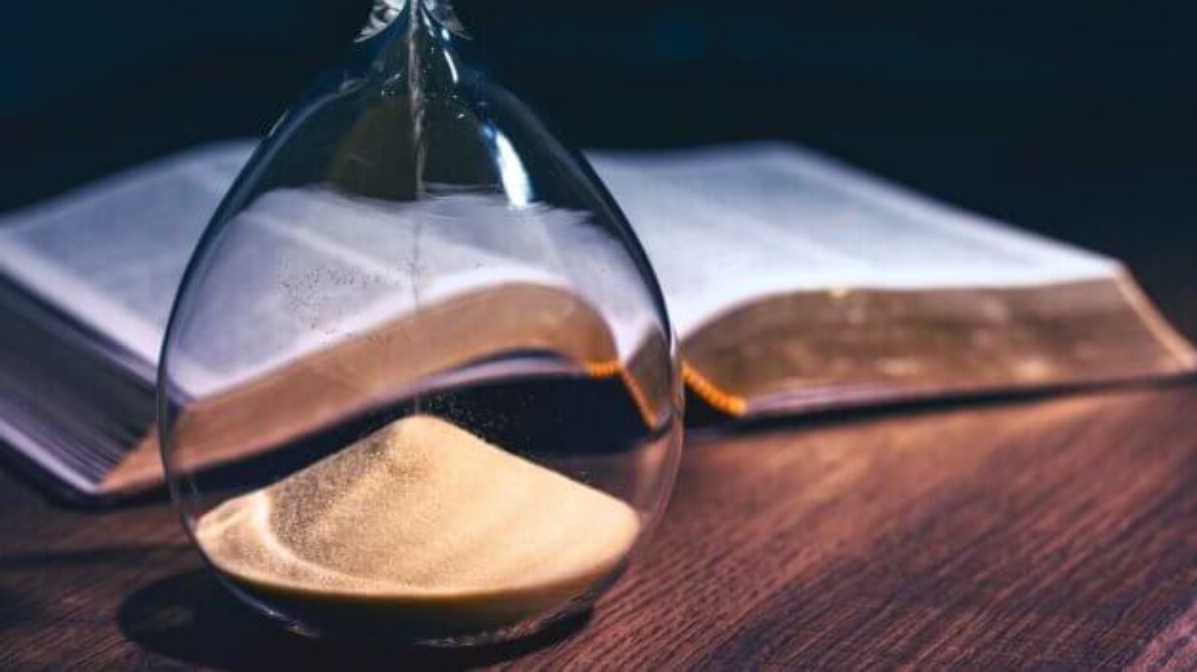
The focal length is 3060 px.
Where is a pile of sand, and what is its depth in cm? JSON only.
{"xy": [420, 531], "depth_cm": 42.5}
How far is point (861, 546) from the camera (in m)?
0.481
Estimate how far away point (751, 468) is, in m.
0.520
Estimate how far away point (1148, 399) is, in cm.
57.2
